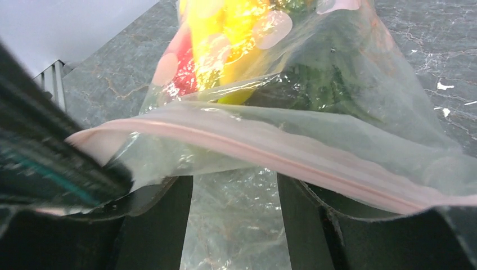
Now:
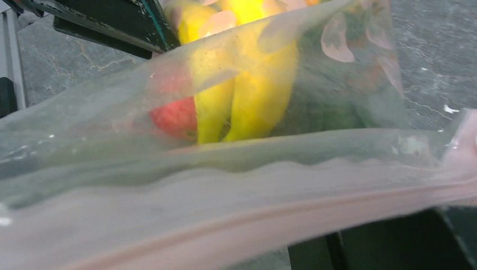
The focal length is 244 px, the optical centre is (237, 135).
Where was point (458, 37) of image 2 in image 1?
[448, 14]
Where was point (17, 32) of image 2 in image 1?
[62, 79]
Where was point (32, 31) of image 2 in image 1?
[73, 75]
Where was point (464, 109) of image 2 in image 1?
[459, 84]
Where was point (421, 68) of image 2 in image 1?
[411, 51]
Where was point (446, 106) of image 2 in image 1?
[439, 83]
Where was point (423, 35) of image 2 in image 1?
[411, 18]
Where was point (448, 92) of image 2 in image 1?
[441, 69]
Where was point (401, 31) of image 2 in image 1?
[389, 18]
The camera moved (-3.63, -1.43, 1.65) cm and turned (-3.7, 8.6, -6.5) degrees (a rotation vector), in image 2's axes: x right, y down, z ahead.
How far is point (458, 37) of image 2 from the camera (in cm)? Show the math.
Match in image 1: (448, 14)
Lens distortion: small
Without the rotation = (448, 14) rotated by (3.7, -8.6, 6.5) degrees = (407, 30)
Disparity in x = 407 - 458 = -51 px
Pixels from centre = 407 - 237 = 170 px
Depth = (focal length · move right - pixels from centre · move ahead) / disparity = (244 · (-3.63) - 170 · 1.65) / (-51) = (-885.72 - 280.5) / (-51) = -1166.22 / (-51) = 22.9 cm
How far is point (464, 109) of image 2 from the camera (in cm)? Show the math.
Match in image 1: (459, 84)
Lens distortion: small
Without the rotation = (459, 84) rotated by (3.7, -8.6, 6.5) degrees = (406, 95)
Disparity in x = 406 - 464 = -58 px
Pixels from centre = 406 - 237 = 169 px
Depth = (focal length · move right - pixels from centre · move ahead) / disparity = (244 · (-3.63) - 169 · 1.65) / (-58) = (-885.72 - 278.85) / (-58) = -1164.57 / (-58) = 20.1 cm
